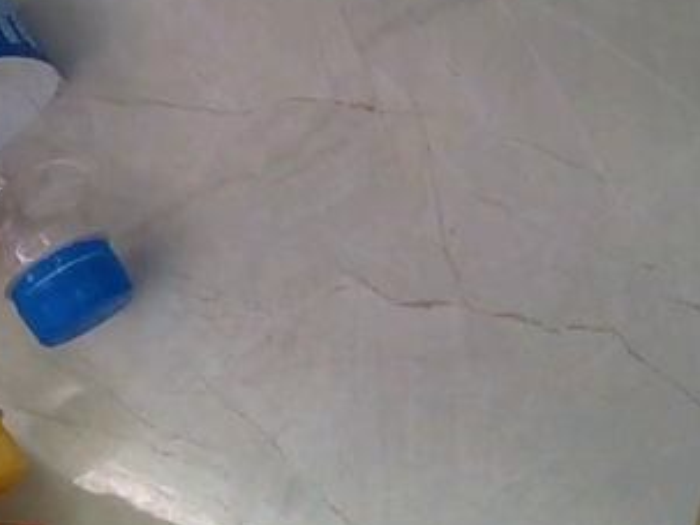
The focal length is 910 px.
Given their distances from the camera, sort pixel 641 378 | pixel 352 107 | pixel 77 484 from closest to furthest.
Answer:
pixel 641 378, pixel 352 107, pixel 77 484

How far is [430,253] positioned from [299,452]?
2.55 inches

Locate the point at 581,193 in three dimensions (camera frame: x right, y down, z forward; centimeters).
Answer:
(5.6, -1.7, 22.9)

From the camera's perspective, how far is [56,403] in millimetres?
274

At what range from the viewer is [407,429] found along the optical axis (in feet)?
0.79

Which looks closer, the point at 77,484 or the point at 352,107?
the point at 352,107

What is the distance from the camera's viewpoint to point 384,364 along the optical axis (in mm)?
243

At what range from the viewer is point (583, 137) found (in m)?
0.23

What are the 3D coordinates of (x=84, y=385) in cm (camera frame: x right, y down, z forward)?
(-8.0, 3.7, 27.1)

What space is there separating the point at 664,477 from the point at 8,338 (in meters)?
0.19

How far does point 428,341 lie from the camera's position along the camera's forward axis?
0.788 feet

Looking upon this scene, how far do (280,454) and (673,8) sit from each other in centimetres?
15.2

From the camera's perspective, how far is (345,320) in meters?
0.25

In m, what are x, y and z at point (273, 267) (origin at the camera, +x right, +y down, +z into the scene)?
(-0.022, 0.001, 0.253)

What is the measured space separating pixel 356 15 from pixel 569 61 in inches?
2.27

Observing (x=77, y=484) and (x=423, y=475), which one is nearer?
(x=423, y=475)

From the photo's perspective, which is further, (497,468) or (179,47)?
(179,47)

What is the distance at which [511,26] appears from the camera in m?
0.23

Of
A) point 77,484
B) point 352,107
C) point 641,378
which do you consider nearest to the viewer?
point 641,378

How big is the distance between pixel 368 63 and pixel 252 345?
84 mm

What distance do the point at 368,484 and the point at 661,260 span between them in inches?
3.65

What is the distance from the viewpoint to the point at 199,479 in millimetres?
259

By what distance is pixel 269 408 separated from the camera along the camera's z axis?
253 millimetres
